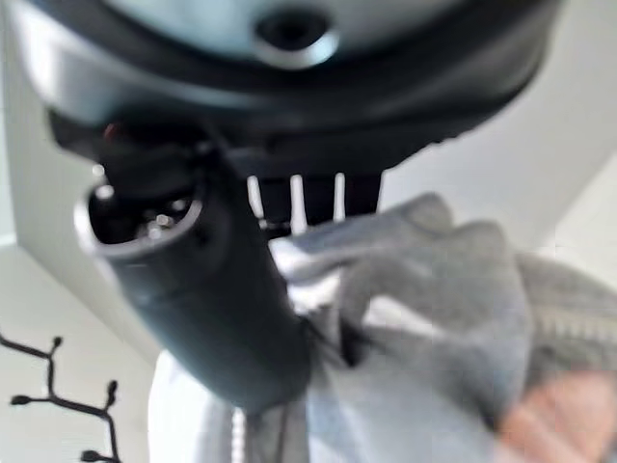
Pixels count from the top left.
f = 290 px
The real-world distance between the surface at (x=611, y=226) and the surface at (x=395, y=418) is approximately 48.8 cm.
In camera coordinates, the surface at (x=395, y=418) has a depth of 8.8 cm.
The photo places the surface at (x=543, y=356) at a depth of 8.8 cm.
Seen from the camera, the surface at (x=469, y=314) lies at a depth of 9.0 cm.
